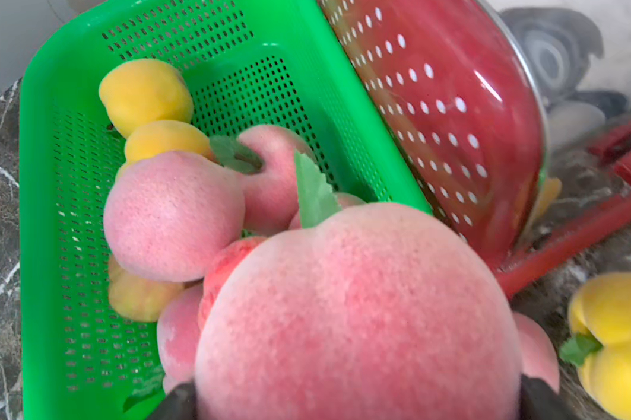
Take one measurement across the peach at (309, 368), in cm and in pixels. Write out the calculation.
Real size ~ 7.1 cm
Edge pixels: (196, 368), (520, 368)
Size in pixels = 520 - 196 = 324 px
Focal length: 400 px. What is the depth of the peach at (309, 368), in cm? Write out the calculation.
Distance = focal length * real size / size in pixels = 400 * 7.1 / 324 = 8.8 cm
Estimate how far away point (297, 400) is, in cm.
7.7
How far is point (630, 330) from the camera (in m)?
0.226
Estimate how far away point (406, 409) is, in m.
0.077
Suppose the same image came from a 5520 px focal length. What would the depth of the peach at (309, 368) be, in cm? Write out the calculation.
Distance = focal length * real size / size in pixels = 5520 * 7.1 / 324 = 121.0 cm
